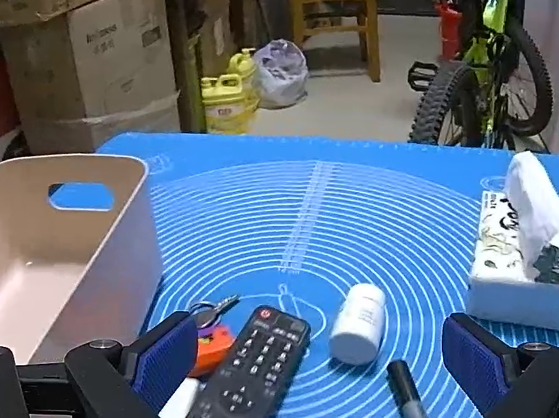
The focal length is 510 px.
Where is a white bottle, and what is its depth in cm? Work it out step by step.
Position in the image: (358, 322)
Edge pixels: (335, 317), (385, 333)
Size in pixels = √((385 − 335)² + (333 − 317)²) = 52 px
Real size ≈ 4.0 cm
Distance from the camera = focal length × real size ÷ size in pixels = 510 × 4.0 ÷ 52 = 39.2 cm
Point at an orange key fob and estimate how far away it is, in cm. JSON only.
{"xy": [211, 348], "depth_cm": 37.4}
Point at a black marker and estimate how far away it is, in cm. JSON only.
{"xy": [410, 404], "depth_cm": 33.2}
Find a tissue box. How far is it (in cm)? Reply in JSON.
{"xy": [522, 257], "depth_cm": 39.1}
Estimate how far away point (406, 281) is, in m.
0.464
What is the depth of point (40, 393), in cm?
8.2
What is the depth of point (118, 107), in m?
1.154
